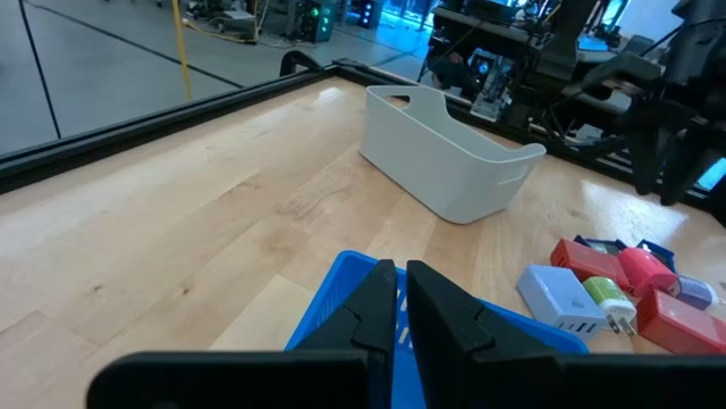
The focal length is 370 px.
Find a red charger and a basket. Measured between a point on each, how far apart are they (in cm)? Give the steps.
Red charger: pixel (573, 256), depth: about 35.3 cm
Basket: pixel (457, 170), depth: about 37.3 cm
Offset across the image: about 13.7 cm
Depth offset = 37.3 - 35.3 = 2.0 cm
Total distance = sqrt(offset across the image^2 + depth offset^2) = sqrt(13.7^2 + 2.0^2) = 13.8 cm
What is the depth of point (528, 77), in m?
0.640
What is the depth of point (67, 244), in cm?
25.6
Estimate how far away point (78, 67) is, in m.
2.560
